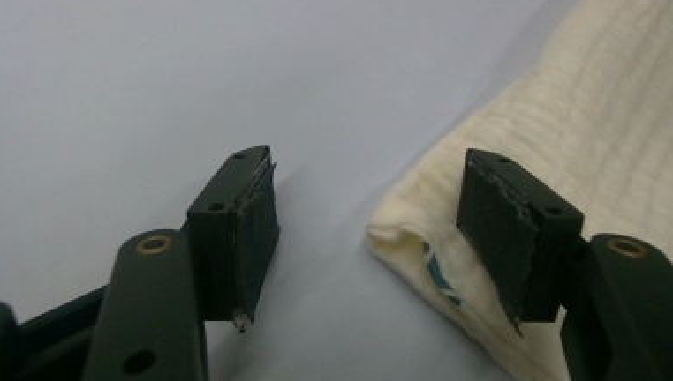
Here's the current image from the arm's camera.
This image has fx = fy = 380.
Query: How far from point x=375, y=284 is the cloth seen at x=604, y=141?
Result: About 8.2 cm.
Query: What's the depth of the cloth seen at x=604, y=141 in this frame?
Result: About 11.3 cm.
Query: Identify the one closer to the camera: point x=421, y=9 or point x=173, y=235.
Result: Point x=173, y=235.
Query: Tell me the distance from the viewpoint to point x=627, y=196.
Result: About 10.6 cm.
